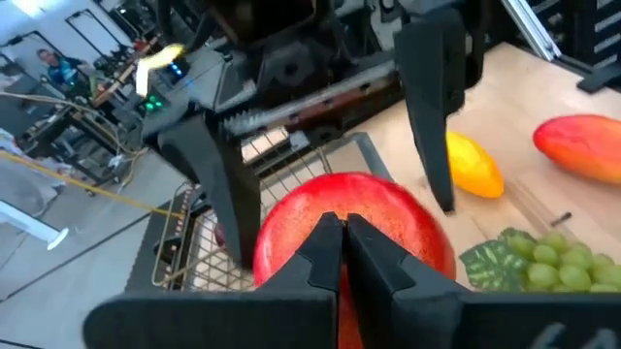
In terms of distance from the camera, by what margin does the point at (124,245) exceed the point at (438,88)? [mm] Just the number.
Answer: 2659
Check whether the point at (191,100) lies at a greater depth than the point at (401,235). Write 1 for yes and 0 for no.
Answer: 1
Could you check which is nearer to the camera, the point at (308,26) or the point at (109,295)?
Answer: point at (308,26)
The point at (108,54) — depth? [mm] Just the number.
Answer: 4716
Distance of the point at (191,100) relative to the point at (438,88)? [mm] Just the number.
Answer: 121
